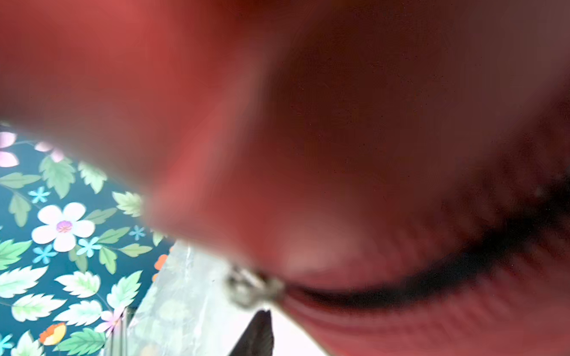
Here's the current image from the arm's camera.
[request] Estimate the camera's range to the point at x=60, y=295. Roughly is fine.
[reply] Approx. 24 inches
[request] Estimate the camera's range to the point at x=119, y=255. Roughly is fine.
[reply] Approx. 26 inches
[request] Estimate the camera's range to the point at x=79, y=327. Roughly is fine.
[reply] Approx. 25 inches
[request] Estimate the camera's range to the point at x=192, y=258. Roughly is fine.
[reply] Approx. 19 inches
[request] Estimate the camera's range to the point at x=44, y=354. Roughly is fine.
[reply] Approx. 24 inches
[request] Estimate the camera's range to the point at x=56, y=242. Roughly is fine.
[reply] Approx. 24 inches
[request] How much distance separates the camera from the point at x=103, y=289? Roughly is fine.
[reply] Approx. 25 inches
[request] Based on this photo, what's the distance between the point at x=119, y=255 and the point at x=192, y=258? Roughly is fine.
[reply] Approx. 10 inches
